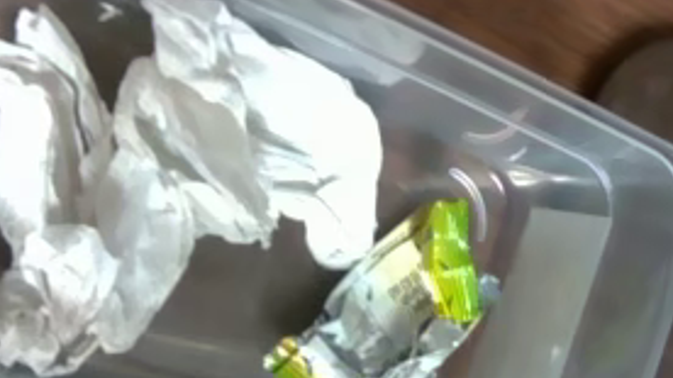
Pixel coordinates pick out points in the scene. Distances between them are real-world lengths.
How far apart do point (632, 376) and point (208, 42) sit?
153 millimetres

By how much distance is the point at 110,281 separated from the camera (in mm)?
217

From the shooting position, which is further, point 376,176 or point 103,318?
point 376,176

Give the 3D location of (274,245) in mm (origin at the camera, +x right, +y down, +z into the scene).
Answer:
(-22, 20, 286)

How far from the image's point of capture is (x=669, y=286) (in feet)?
0.732

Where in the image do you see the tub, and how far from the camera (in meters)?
(588, 206), 0.262 meters

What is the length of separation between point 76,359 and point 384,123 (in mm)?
134

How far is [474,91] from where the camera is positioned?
0.221m

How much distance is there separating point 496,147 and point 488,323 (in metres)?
0.068

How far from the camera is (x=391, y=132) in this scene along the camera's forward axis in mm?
298

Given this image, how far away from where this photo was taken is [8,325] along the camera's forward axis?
9.25 inches

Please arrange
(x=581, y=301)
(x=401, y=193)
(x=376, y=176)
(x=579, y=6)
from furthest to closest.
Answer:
(x=579, y=6) > (x=401, y=193) > (x=376, y=176) > (x=581, y=301)

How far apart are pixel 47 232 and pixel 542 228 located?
170mm

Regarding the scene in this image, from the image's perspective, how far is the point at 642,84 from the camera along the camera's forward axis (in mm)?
326

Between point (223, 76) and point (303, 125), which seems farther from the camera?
point (303, 125)

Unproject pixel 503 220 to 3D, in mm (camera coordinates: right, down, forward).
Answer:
(66, 13, 309)

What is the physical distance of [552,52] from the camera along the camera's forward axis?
319 mm

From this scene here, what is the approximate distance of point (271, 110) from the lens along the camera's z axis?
24.8 cm
